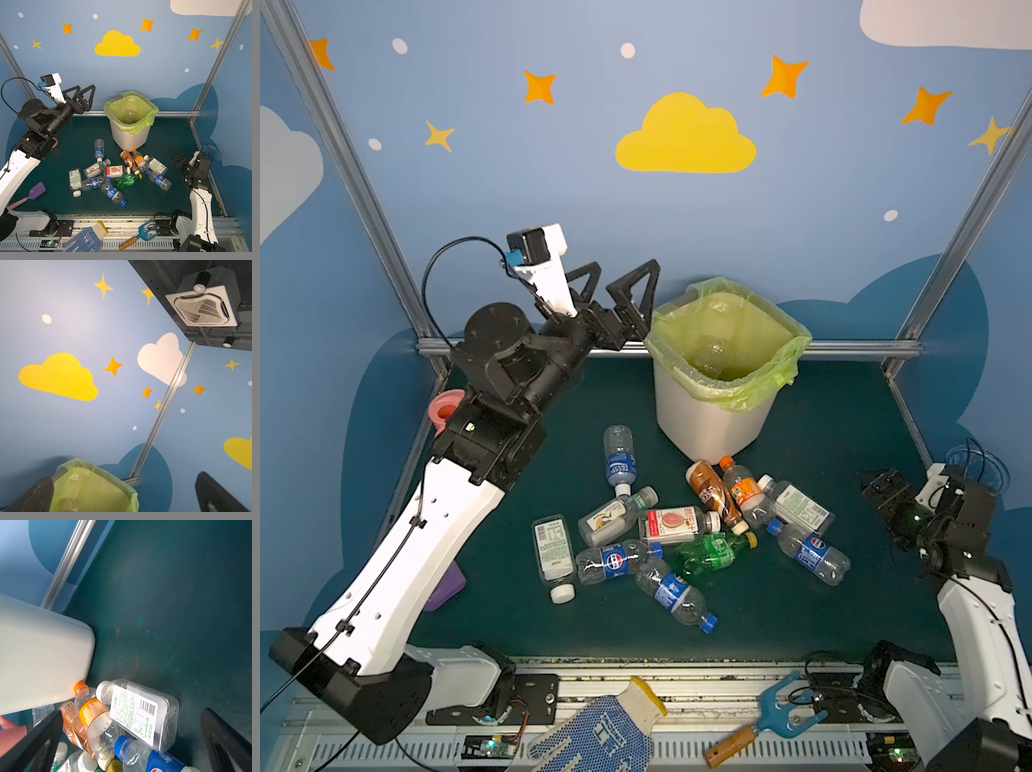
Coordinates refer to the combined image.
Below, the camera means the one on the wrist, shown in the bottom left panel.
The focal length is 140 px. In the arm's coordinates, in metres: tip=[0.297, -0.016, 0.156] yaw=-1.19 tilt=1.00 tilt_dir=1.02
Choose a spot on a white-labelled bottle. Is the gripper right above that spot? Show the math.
White-labelled bottle: pixel (134, 711)
Going straight down, the gripper lands at: (196, 695)
Gap right in the picture ≈ -0.082 m
Gap up in the picture ≈ -0.024 m
Picture right, in the arm's axes = (cos(yaw), sin(yaw)) = (cos(-1.19), sin(-1.19)) = (0.372, -0.928)
Picture up, in the arm's axes = (-sin(yaw), cos(yaw)) = (0.928, 0.372)
Move = gap right × picture right + gap up × picture up = -0.082 × (0.372, -0.928) + (-0.024) × (0.928, 0.372) = (-0.053, 0.067) m
Target = tip + move = (0.297, -0.016) + (-0.053, 0.067) = (0.244, 0.051) m
Distance to move = √((-0.053)² + 0.067²) = 0.085 m
Lined up (within 0.02 m)? 0.085 ≥ 0.02, so no
